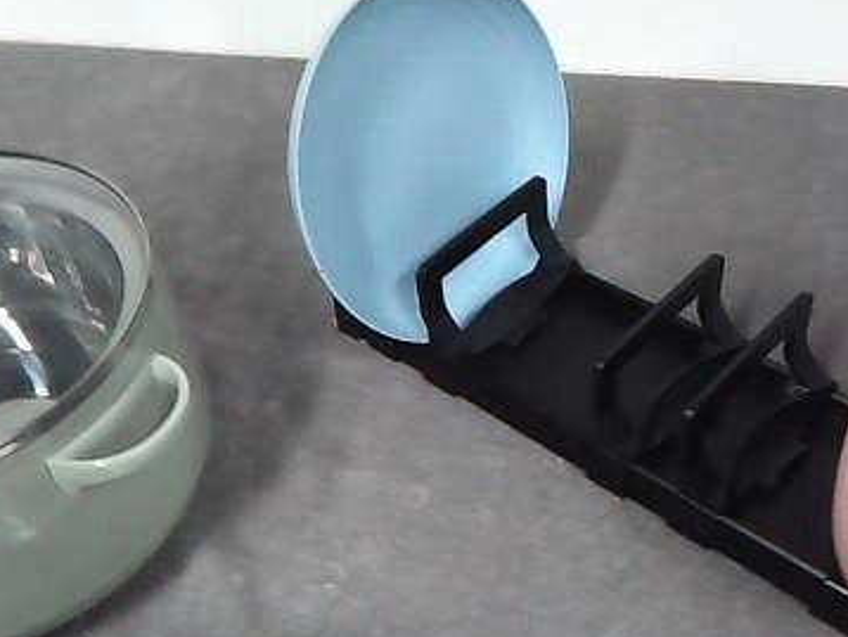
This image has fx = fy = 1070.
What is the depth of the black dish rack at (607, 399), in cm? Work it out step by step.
Actual size ≈ 12.9 cm
Edge pixels: (668, 521), (806, 294)
Apparent size = √((806 − 668)² + (521 − 294)²) = 266 px
Depth = focal length × actual size ÷ apparent size = 1070 × 12.9 ÷ 266 = 51.9 cm
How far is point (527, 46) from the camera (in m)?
0.61
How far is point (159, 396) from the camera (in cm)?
48.4
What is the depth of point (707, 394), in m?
0.49
